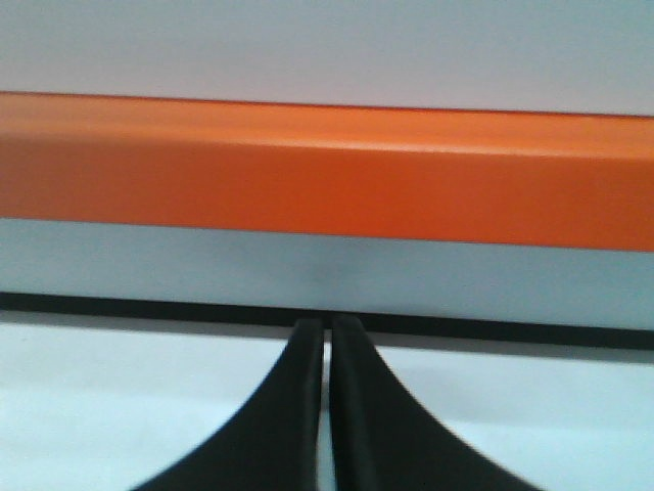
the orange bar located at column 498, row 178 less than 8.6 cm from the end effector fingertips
yes
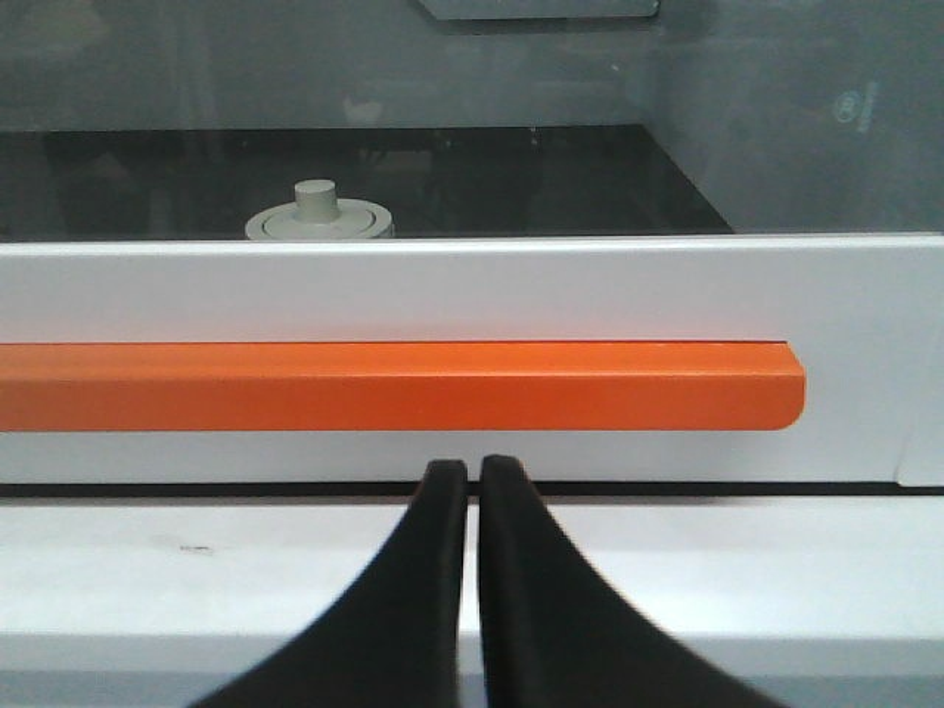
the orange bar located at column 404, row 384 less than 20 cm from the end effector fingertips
yes
